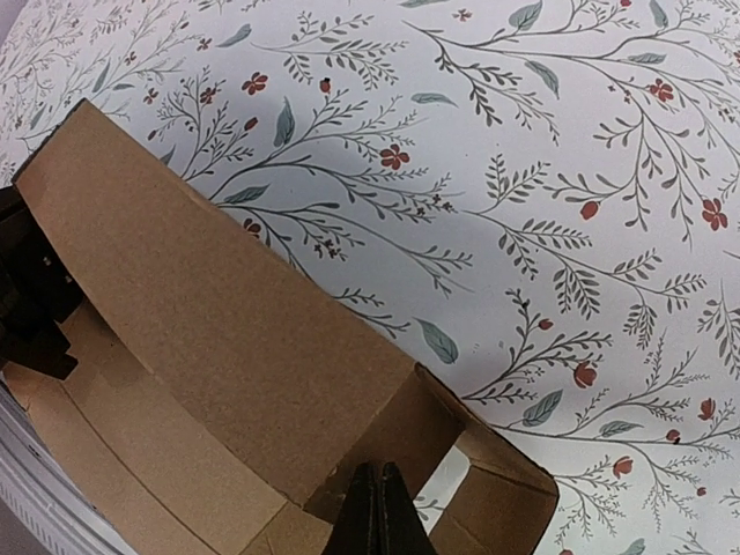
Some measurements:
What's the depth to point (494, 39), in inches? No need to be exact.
7in.

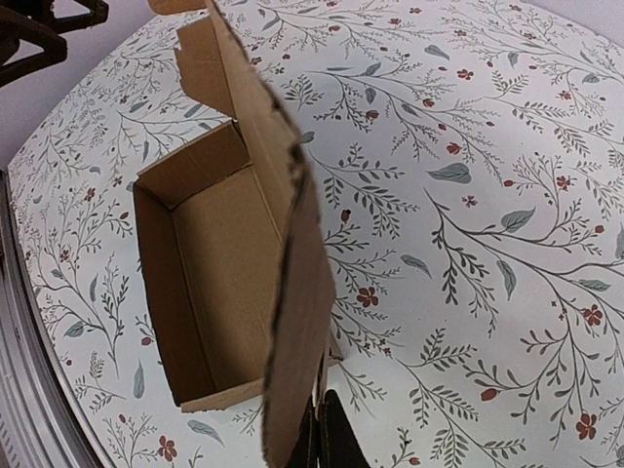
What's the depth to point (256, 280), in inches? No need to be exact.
9in.

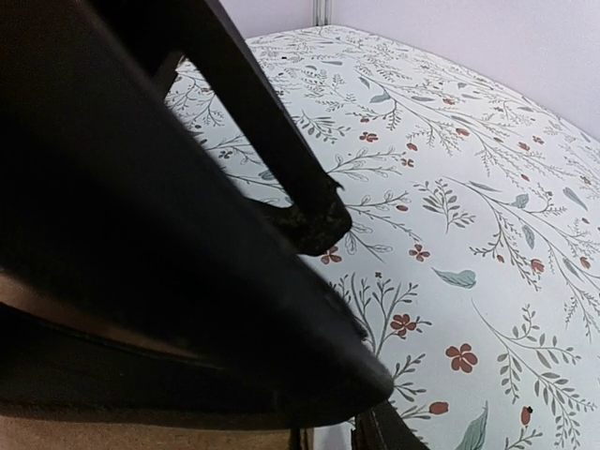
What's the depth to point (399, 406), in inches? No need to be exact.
5in.

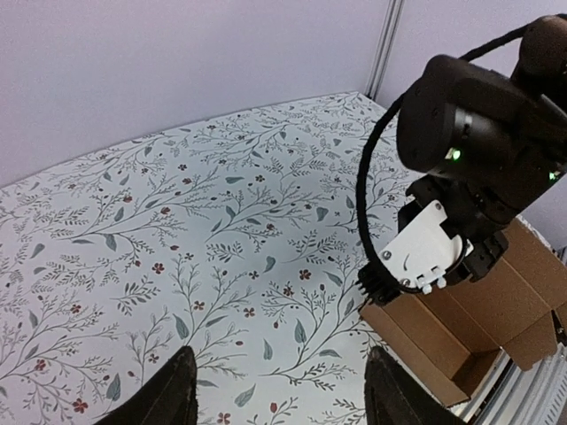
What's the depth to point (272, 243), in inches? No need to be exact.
17in.

